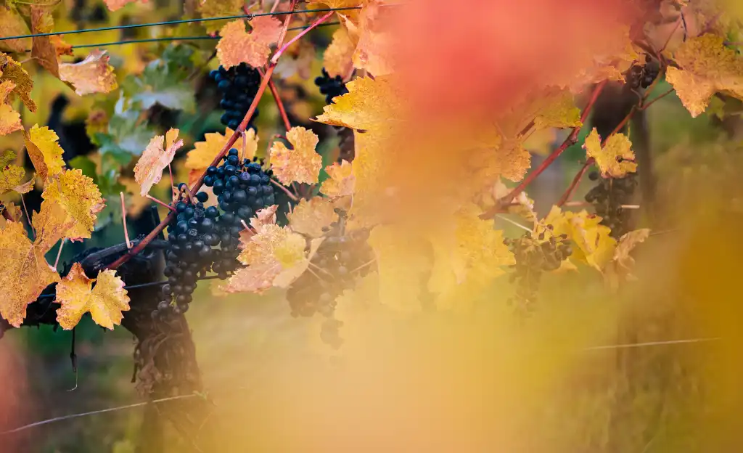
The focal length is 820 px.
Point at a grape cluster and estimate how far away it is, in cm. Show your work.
Pixel: (331, 276)
Opposite edges: (320, 337), (345, 213)
Apparent size = √((345 - 320)² + (337 - 213)²) = 126 px
True size ≈ 16.4 cm
Distance = focal length × true size / apparent size = 820 × 16.4 / 126 = 106.7 cm
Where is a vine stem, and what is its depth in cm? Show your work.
Pixel: (548, 159)
Opposite edges: (486, 218), (605, 80)
Apparent size = √((605 - 486)² + (218 - 80)²) = 182 px
True size ≈ 24.4 cm
Distance = focal length × true size / apparent size = 820 × 24.4 / 182 = 109.9 cm
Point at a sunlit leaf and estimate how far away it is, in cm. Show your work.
Pixel: (91, 298)
Opposite edges: (56, 298), (128, 299)
Apparent size = √((128 - 56)² + (299 - 298)²) = 72 px
True size ≈ 9.4 cm
Distance = focal length × true size / apparent size = 820 × 9.4 / 72 = 107.1 cm
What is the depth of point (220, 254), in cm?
106.8
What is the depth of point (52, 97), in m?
1.361
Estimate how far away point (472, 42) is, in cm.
100.1
